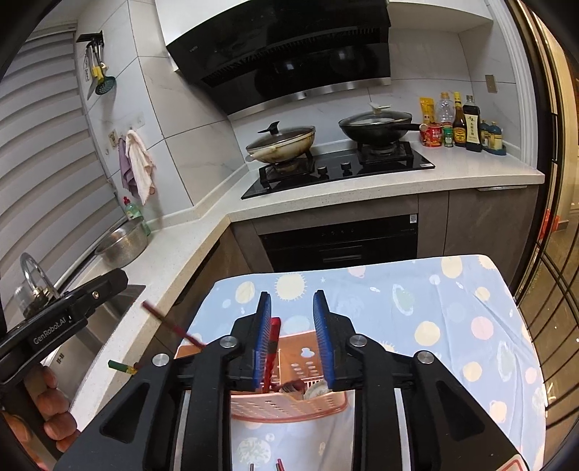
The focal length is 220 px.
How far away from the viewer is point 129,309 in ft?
1.53

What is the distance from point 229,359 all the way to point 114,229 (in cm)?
113.8

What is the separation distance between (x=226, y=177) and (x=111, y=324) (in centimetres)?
87.7

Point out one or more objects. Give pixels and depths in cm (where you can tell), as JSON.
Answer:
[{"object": "basket", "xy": [290, 402], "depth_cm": 18.8}, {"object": "red chopstick", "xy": [273, 348]}]

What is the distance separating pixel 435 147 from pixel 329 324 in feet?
3.67

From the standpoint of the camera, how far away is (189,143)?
2.665 ft

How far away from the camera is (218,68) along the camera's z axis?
710mm

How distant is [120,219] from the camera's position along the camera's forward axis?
2.923 ft

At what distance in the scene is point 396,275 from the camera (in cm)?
40.3

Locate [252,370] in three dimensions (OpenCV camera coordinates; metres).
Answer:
(-0.013, 0.044, 0.069)

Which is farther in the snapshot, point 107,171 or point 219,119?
point 219,119

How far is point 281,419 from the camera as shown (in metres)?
0.24

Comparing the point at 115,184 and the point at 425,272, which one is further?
the point at 115,184

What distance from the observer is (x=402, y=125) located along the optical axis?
2.002 feet

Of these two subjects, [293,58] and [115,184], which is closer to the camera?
[293,58]

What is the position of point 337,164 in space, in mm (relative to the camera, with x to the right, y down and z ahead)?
(197, -336, 899)

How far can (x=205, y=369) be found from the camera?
63 millimetres

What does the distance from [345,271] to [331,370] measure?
374 mm
